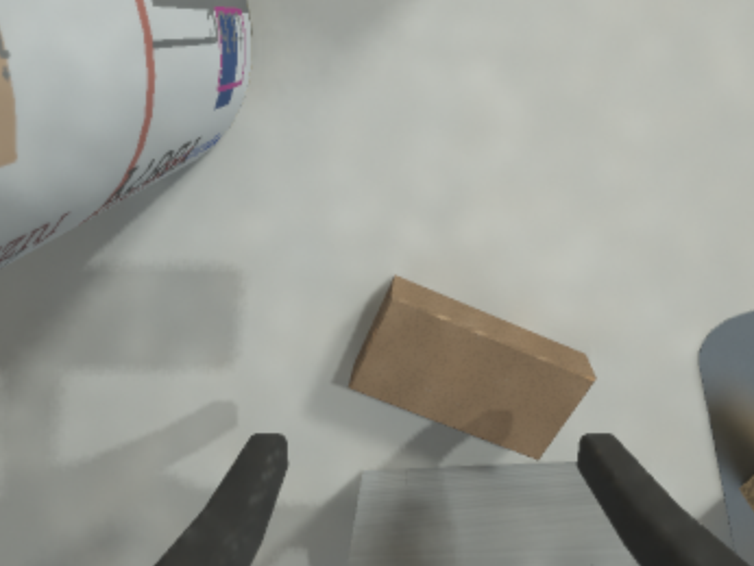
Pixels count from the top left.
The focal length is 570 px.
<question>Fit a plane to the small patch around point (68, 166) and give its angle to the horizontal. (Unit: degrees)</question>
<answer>90°</answer>
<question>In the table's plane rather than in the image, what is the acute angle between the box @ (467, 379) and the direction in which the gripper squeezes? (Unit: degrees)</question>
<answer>22°</answer>
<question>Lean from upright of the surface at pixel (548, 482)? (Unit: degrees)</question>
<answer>0°</answer>
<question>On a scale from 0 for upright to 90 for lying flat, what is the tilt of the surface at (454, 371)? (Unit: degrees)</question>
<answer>90°</answer>
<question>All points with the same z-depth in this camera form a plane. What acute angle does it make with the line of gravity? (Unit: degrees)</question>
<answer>66°</answer>
